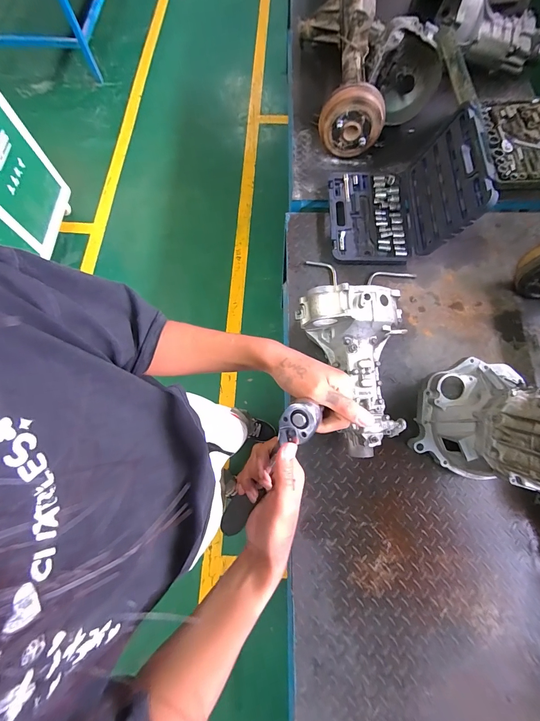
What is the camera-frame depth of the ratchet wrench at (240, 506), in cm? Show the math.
Edge pixels: (312, 402), (227, 536)
True size parallel to the image plane ≈ 19.7 cm
Size in the image = √((312 - 227)² + (536 - 402)²) = 159 px
Focal length ≈ 310 px
Distance = focal length × true size / size in the image = 310 × 19.7 / 159 = 38.4 cm
